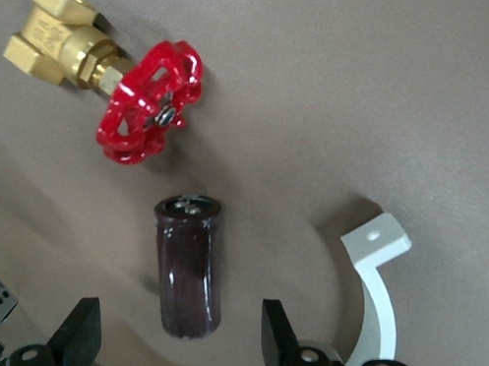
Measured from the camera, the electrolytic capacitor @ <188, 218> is 16 cm away.
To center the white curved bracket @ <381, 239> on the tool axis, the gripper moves 9 cm to the right and 4 cm up.
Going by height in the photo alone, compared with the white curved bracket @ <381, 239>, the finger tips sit lower.
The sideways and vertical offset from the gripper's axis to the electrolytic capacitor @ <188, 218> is 0 cm to the right and 5 cm up.
